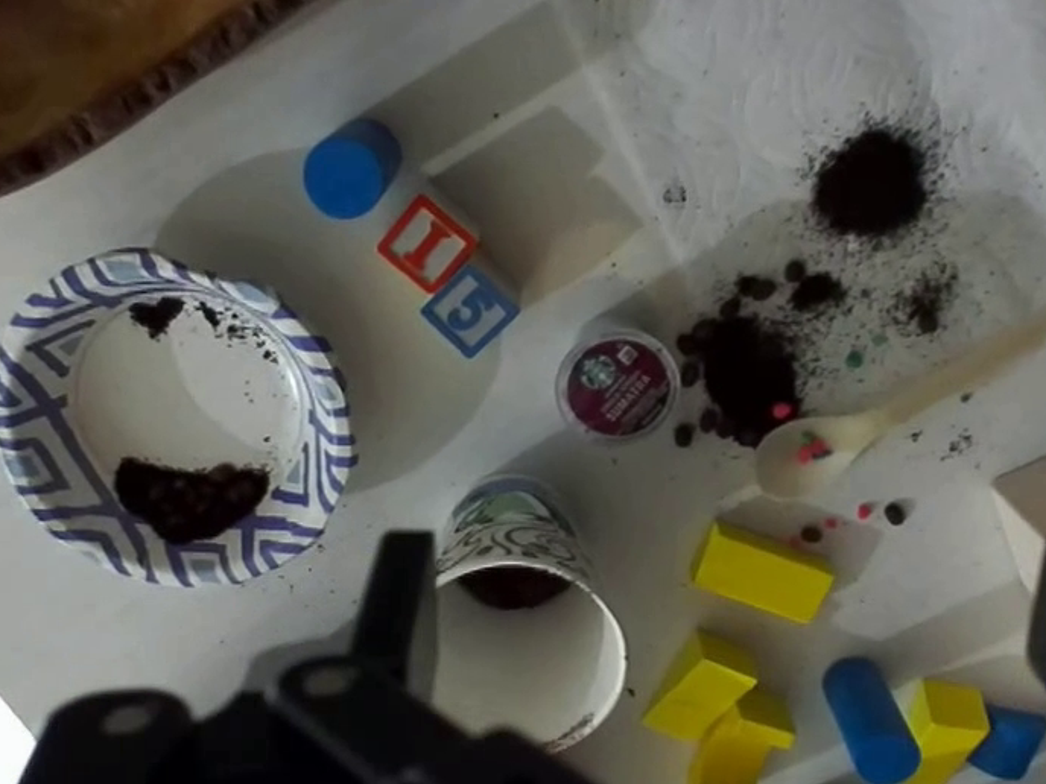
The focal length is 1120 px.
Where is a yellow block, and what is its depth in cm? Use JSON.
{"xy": [748, 570], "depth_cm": 50.9}
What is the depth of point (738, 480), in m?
0.51
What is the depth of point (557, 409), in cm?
49.5
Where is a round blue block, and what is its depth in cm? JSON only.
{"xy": [358, 157], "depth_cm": 39.6}
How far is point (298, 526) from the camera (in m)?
0.48
